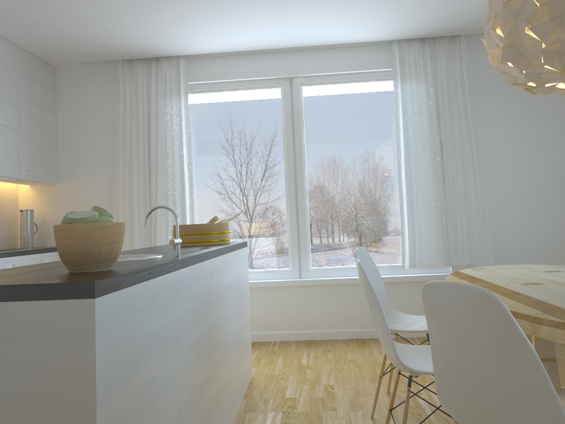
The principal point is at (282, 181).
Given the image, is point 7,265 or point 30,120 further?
point 30,120

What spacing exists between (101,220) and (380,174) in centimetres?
347

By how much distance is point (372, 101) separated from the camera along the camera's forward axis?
184 inches

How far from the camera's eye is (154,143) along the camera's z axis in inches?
182

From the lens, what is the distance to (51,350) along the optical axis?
114 cm

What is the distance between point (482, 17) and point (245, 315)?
3083 millimetres

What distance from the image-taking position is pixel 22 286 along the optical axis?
116 cm

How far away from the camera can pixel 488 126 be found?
447cm

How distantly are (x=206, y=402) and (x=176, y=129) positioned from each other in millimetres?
2998

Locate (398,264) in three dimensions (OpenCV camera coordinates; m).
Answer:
(1.08, 0.77, 4.53)

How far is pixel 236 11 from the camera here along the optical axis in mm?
3761

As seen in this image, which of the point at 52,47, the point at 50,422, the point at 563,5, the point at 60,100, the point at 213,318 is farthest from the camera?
the point at 60,100

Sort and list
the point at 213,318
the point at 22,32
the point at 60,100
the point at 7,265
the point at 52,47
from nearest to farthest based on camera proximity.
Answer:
the point at 213,318 → the point at 7,265 → the point at 22,32 → the point at 52,47 → the point at 60,100

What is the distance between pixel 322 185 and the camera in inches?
183

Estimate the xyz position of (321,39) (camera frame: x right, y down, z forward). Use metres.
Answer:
(0.35, -1.28, 4.41)

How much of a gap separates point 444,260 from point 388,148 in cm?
114

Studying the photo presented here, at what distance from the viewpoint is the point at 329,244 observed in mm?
4588

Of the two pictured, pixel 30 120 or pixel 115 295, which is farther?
pixel 30 120

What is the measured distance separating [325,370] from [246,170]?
200cm

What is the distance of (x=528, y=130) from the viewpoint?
4444 millimetres

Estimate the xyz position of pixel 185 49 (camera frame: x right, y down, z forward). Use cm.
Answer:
(-90, -121, 452)

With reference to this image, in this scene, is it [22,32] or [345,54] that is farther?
[345,54]

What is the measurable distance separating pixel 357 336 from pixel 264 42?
2785 millimetres
